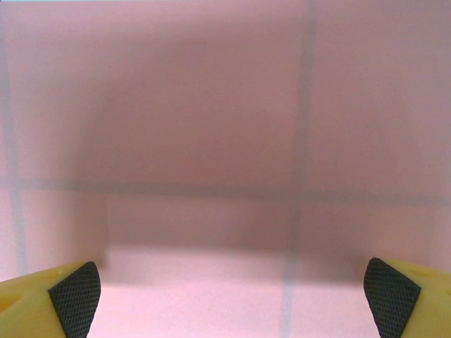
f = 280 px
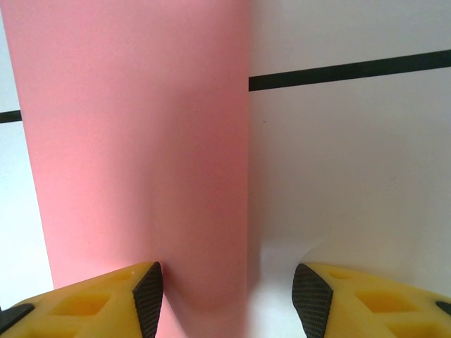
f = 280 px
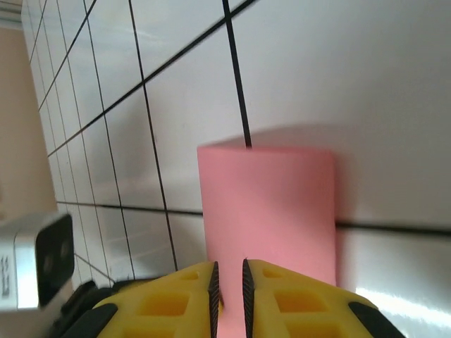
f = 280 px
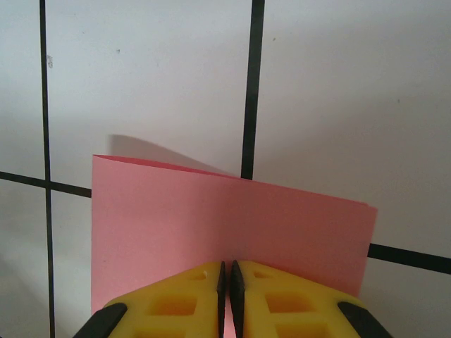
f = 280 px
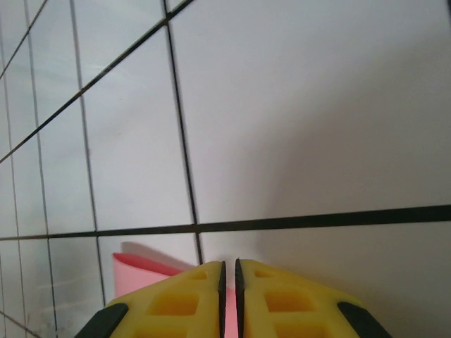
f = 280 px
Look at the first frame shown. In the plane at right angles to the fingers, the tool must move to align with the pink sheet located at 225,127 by 0.2 cm to the left and 4.4 cm up.
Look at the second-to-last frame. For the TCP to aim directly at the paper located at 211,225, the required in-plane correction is 0.6 cm to the left and 1.8 cm up.
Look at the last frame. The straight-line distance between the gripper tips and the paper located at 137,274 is 7.6 cm.
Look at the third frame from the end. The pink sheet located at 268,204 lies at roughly 13.4 cm from the camera.
